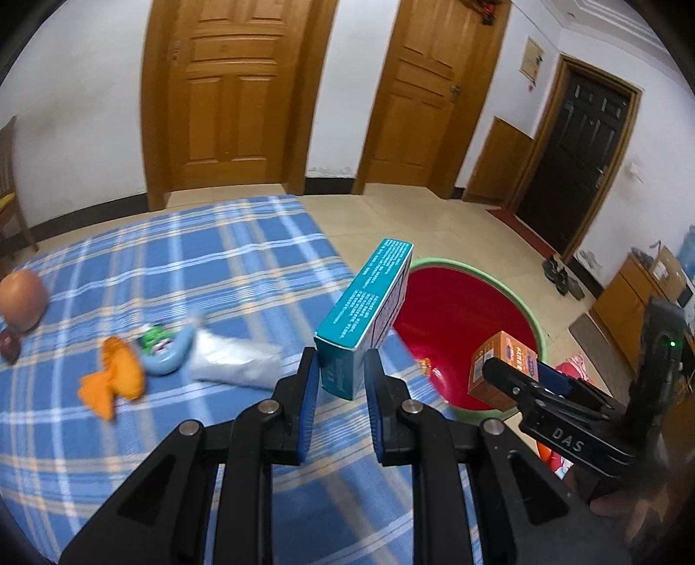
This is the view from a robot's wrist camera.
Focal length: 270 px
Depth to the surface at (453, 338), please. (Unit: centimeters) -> 48 cm
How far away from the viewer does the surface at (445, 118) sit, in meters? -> 1.80 m
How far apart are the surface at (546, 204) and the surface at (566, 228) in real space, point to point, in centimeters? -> 35 cm
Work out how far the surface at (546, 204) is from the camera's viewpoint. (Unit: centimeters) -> 209 cm
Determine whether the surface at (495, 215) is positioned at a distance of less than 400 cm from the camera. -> yes
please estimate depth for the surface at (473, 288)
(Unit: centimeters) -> 40 cm
